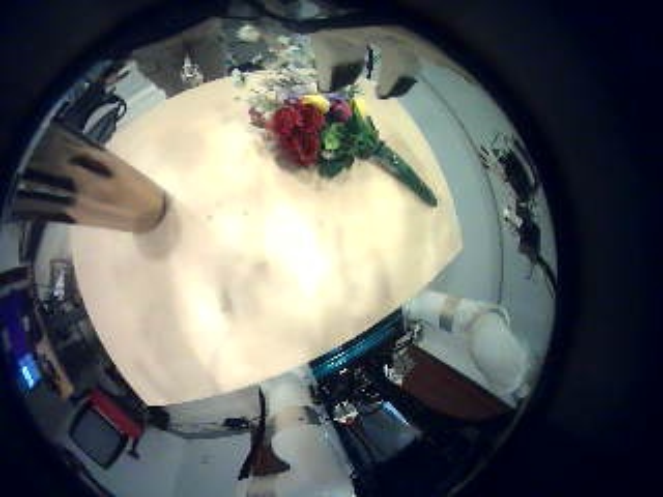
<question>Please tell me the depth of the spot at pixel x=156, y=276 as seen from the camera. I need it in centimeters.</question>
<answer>25.9</answer>
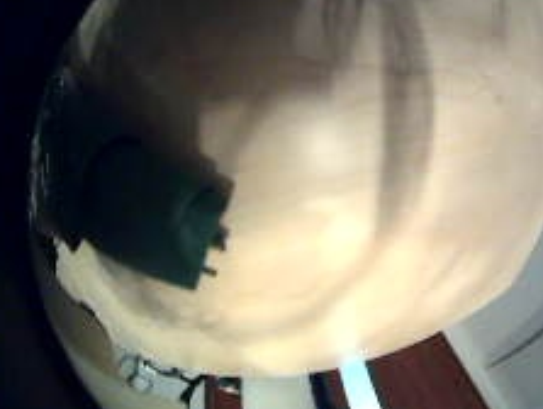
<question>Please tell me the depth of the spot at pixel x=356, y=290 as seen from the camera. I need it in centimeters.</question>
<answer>7.4</answer>
